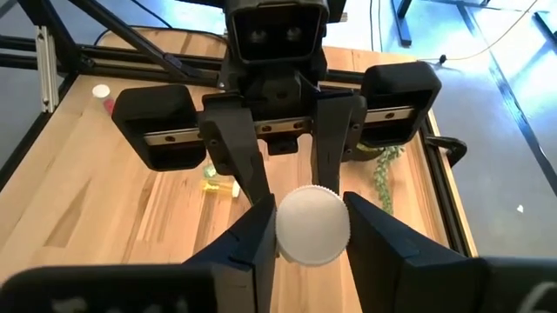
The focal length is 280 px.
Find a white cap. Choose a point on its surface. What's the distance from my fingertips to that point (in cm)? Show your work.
Where the fingertips would meet: pixel (311, 204), depth ~ 10.9 cm
White cap: pixel (313, 225), depth ~ 9.3 cm
Ahead = object depth - fingertip depth = 9.3 - 10.9 = -1.6 cm
Right of the fingertips ~ -0.1 cm
Down from the fingertips ~ 0.4 cm
Distance = sqrt(ahead**2 + right**2 + down**2) = sqrt((-1.6)**2 + (-0.1)**2 + 0.4**2) = 1.7 cm
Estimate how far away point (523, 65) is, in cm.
225.7
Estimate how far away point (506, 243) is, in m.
1.404
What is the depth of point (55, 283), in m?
0.035
